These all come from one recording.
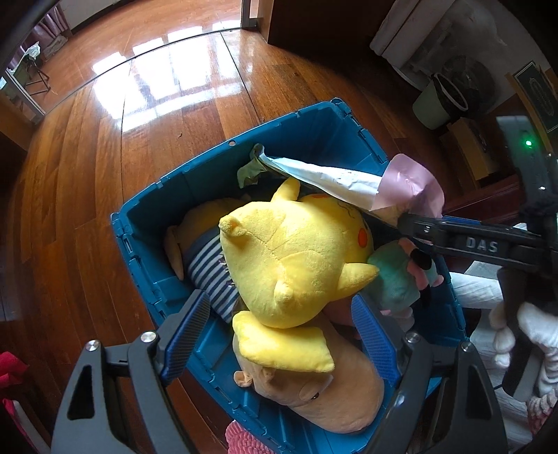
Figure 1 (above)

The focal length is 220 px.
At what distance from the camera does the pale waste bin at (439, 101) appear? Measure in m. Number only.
0.589
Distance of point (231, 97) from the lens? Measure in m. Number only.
0.618
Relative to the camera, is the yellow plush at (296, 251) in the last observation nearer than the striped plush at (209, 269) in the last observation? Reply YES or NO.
YES.
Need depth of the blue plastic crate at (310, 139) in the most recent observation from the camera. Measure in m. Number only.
0.364
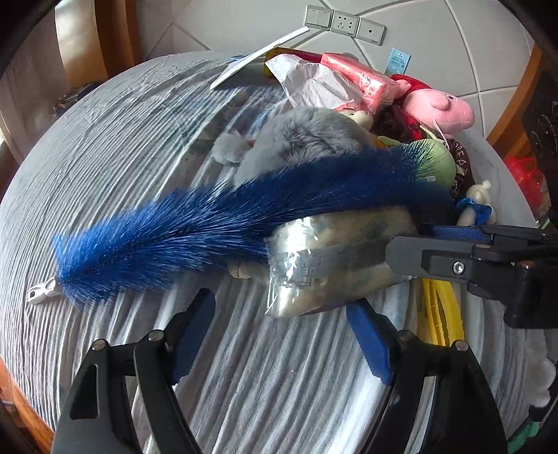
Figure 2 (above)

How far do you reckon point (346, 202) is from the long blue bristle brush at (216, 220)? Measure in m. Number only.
0.068
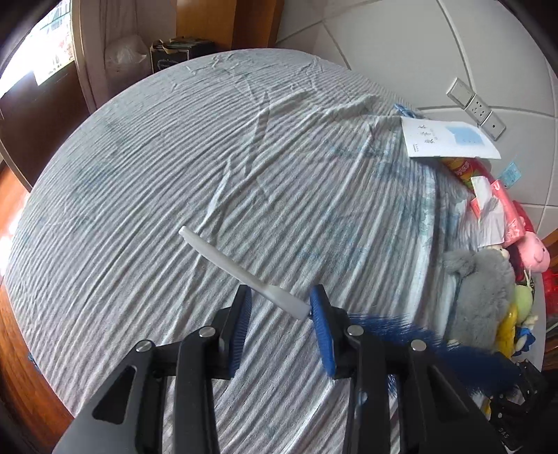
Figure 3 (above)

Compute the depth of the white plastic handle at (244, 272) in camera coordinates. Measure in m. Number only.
0.137
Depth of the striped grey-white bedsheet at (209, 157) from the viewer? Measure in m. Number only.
0.216
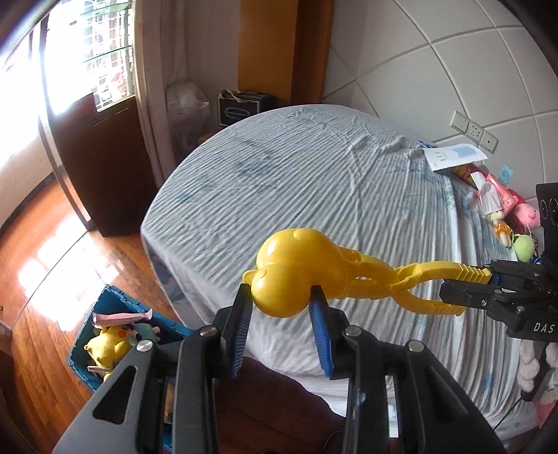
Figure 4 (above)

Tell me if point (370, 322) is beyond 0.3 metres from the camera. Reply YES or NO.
NO.
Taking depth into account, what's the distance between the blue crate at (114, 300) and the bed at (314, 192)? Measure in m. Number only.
0.864
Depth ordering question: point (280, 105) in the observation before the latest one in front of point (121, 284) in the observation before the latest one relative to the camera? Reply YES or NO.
NO.
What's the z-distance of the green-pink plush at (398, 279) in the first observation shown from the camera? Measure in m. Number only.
0.240
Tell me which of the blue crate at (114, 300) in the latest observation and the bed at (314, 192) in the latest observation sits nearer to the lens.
bed
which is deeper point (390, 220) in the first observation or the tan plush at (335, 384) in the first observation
tan plush at (335, 384) in the first observation
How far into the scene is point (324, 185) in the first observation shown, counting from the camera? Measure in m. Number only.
0.216
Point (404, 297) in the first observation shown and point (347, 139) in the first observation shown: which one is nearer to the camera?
point (404, 297) in the first observation shown
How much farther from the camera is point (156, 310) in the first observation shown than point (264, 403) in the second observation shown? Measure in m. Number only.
0.112
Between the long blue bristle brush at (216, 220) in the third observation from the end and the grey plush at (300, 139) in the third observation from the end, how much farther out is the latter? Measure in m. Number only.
0.032
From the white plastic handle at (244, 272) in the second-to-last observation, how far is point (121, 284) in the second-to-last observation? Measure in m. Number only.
0.112
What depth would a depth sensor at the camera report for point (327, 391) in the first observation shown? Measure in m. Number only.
0.233
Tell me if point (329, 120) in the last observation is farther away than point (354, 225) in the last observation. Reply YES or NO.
YES.
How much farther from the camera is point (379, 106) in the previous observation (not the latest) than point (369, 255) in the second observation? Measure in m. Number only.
0.269
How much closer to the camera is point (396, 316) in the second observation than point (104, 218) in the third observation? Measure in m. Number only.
0.026
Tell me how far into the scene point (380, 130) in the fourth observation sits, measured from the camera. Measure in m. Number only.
0.600
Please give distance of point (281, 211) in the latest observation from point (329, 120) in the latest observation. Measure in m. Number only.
0.462
